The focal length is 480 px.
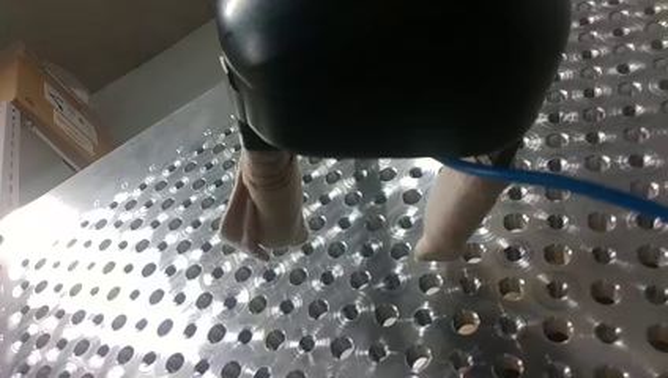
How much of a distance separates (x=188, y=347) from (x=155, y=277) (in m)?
0.05

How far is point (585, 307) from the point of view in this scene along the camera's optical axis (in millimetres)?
151

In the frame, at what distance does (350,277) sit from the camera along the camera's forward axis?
0.19 metres

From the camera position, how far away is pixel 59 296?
0.819ft

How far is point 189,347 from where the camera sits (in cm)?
19.8

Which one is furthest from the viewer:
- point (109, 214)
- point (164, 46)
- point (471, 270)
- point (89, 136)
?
point (164, 46)

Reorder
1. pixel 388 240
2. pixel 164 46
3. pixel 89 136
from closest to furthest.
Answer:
1. pixel 388 240
2. pixel 89 136
3. pixel 164 46

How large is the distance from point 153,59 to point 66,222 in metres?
2.17

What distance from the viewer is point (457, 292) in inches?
6.71

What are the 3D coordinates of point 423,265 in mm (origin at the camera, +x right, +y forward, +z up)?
(32, 183, -24)

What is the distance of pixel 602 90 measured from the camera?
0.683ft

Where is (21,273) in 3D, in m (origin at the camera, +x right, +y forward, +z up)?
(-0.182, 0.275, -0.040)

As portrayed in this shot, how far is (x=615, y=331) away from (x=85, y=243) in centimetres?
26.0

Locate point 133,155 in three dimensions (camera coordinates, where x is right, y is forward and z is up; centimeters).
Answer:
(-13.7, 31.8, 3.2)

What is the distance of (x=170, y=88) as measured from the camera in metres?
1.93

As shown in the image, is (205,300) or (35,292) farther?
(35,292)

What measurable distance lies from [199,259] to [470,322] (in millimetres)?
132

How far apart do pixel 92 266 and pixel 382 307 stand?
167 mm

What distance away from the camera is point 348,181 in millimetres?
228

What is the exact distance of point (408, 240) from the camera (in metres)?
0.19

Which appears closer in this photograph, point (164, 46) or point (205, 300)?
point (205, 300)

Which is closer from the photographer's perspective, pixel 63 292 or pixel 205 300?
pixel 205 300

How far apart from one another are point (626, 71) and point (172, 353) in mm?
230
